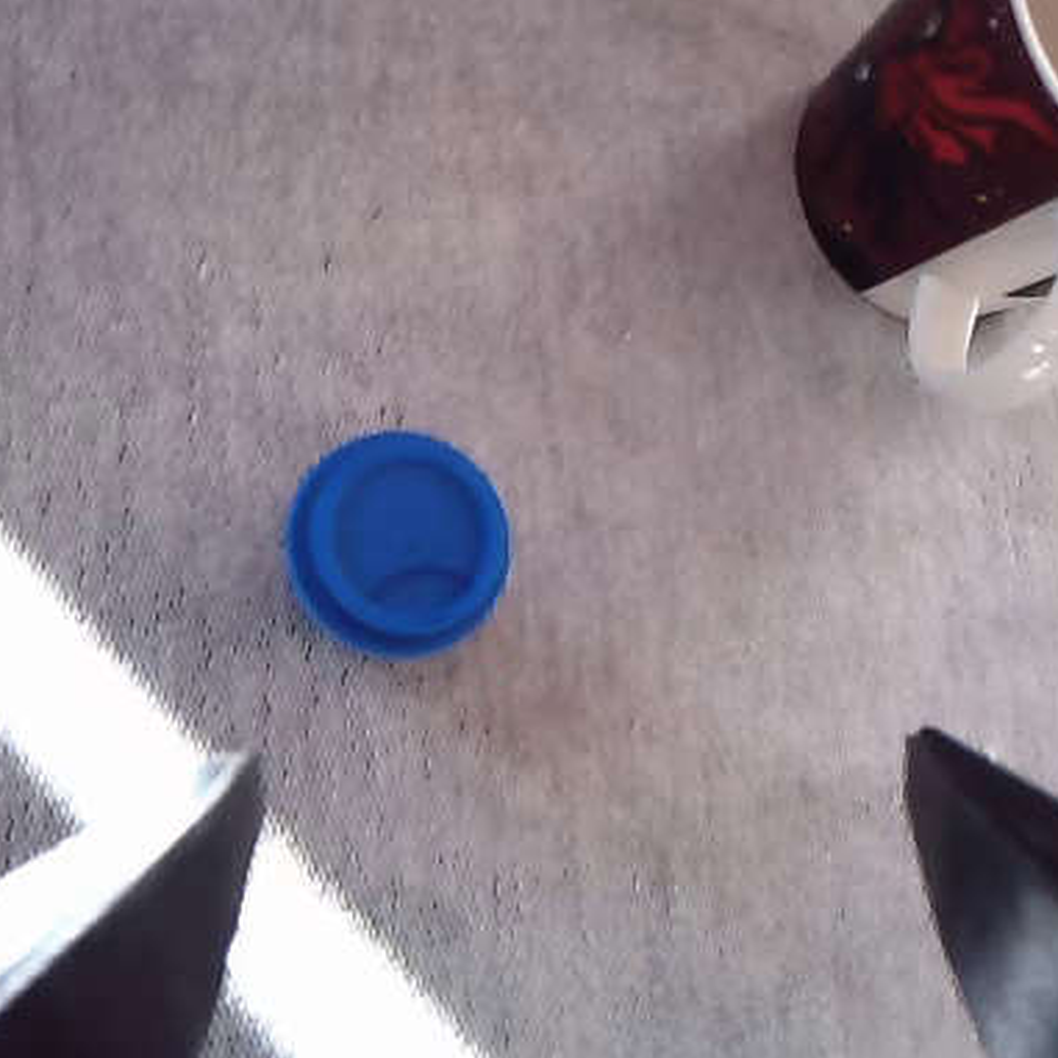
**Question:** How wide is the blue coffee capsule from the gripper's point of view? (in inches)
**Answer:** Approximately 1.4 inches.

**Question:** Can you tell how far the blue coffee capsule is from the camera? (in inches)
**Answer:** Approximately 8.0 inches.

